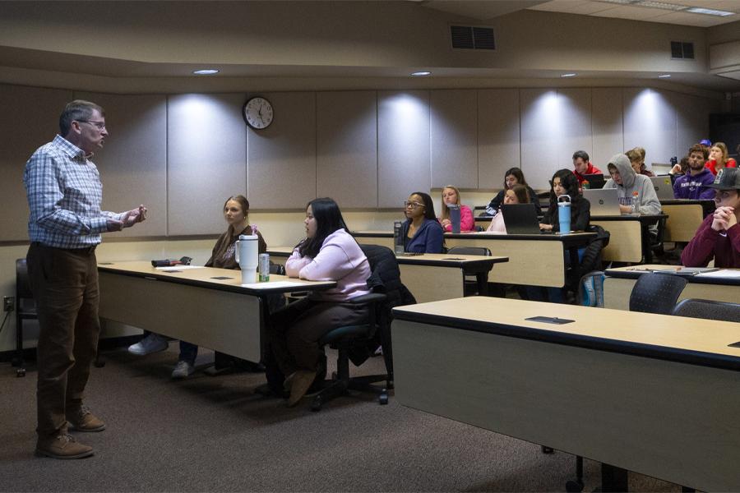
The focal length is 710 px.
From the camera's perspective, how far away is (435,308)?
274 cm

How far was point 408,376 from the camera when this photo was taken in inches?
108

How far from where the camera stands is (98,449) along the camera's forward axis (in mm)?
3439

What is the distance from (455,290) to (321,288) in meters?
1.28

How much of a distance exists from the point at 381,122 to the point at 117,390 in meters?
4.27

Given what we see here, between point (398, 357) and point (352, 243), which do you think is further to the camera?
point (352, 243)

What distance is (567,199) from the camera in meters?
6.34

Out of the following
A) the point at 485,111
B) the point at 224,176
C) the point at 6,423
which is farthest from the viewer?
the point at 485,111

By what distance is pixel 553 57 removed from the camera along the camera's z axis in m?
8.12

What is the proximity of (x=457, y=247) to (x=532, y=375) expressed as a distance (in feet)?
11.1

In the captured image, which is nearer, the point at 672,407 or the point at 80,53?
the point at 672,407

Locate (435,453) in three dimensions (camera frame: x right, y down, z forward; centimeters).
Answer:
(30, 95, 327)

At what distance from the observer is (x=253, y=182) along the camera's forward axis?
7.12m

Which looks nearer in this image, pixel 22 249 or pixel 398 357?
pixel 398 357

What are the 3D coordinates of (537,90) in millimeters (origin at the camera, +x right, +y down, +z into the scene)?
(2076, -1933, 8812)

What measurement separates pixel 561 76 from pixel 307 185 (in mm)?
3509

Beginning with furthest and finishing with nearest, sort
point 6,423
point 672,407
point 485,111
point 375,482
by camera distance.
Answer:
point 485,111
point 6,423
point 375,482
point 672,407

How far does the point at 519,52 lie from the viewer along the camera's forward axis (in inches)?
310

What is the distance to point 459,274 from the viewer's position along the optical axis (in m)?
4.83

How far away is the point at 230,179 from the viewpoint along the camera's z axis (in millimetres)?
6980

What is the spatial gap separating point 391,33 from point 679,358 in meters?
5.68

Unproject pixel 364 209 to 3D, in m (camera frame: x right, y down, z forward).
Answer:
(-0.06, -0.41, 7.78)

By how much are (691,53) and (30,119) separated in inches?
321
